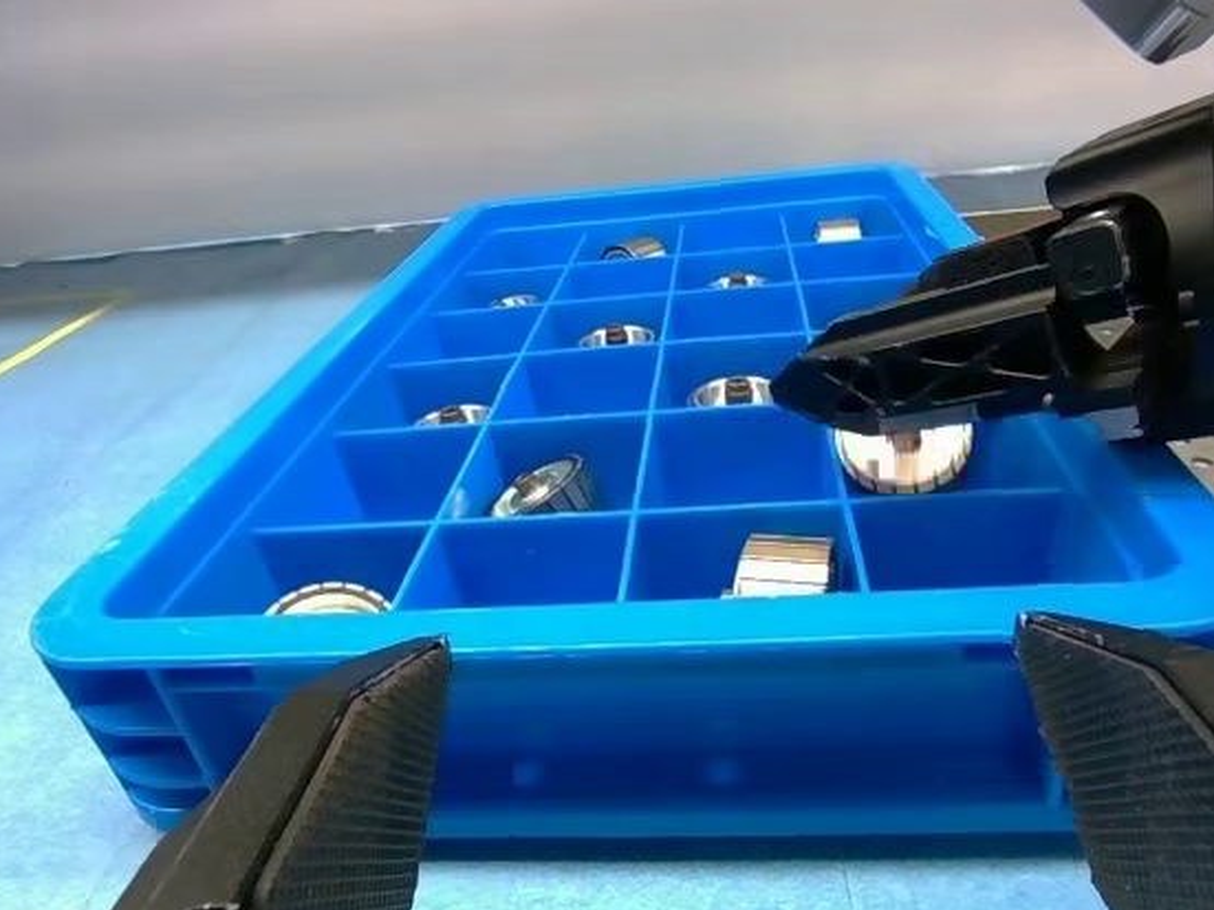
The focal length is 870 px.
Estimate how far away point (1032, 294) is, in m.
0.164
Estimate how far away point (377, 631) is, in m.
0.157
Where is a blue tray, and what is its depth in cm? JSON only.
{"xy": [629, 703], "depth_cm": 15.5}
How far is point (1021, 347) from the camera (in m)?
0.167
